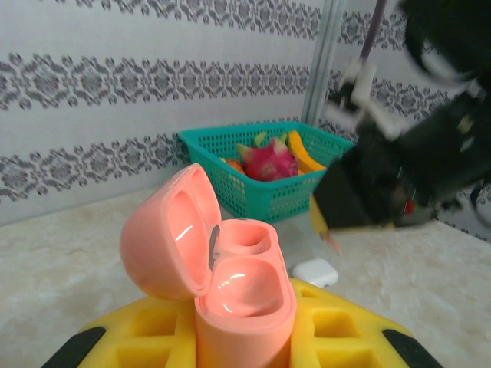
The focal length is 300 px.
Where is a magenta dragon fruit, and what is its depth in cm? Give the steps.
Location: (271, 162)
Endpoints: (246, 163), (292, 155)
Size in the image = sqrt((292 - 246)^2 + (163 - 155)^2) = 47 px
Actual size: about 8.9 cm
Distance = focal length * actual size / size in the image = 300 * 8.9 / 47 = 56.8 cm
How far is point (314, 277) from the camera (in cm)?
39.5
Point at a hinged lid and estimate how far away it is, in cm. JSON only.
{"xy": [164, 249], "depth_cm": 5.2}
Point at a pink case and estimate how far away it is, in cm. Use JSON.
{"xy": [244, 297], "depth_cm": 6.9}
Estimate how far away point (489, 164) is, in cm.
17.8
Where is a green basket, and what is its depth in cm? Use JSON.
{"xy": [270, 202], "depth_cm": 47.6}
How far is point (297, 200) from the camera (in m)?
0.528
